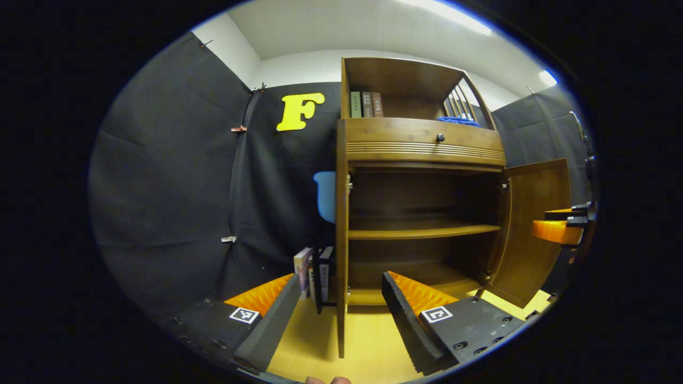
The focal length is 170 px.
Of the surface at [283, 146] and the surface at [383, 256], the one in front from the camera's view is the surface at [383, 256].
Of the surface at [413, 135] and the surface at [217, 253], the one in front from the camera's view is the surface at [413, 135].
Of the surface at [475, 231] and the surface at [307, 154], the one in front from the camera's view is the surface at [475, 231].
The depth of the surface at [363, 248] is 813 millimetres.
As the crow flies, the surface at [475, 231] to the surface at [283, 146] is 1019 millimetres.
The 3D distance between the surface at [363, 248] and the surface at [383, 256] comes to 115 millimetres.
